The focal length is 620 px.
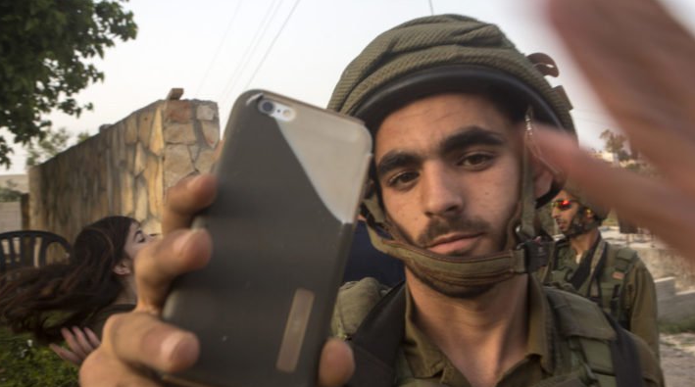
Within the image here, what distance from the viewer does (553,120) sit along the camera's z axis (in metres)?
1.80

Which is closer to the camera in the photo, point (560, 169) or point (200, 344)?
point (560, 169)

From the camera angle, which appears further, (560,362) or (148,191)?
(148,191)

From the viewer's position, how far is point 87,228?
3.54m

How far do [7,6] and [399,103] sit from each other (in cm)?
616

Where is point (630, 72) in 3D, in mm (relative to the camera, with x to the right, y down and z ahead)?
(224, -96, 491)

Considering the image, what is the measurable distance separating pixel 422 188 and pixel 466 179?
0.39 feet

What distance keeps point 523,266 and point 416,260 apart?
27cm

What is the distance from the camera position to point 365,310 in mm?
1699

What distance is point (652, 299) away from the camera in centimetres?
440

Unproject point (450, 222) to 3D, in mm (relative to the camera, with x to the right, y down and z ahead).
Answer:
(260, 74, 1567)

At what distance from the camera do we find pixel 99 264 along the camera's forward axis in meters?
3.35

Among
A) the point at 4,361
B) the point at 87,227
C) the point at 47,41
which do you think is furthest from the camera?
the point at 47,41

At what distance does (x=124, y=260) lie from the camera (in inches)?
135

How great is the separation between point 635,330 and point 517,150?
3.10 metres

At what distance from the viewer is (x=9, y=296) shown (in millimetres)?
3103

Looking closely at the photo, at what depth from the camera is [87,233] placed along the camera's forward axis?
11.6 ft

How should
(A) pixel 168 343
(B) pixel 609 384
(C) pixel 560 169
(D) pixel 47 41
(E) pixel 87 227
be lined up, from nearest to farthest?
(C) pixel 560 169
(A) pixel 168 343
(B) pixel 609 384
(E) pixel 87 227
(D) pixel 47 41

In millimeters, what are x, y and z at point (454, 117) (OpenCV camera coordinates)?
(291, -209, 1688)

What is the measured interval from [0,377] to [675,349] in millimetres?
7301

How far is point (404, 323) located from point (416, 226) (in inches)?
10.4

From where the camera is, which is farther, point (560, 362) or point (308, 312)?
point (560, 362)

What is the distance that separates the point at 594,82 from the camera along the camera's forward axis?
49 centimetres
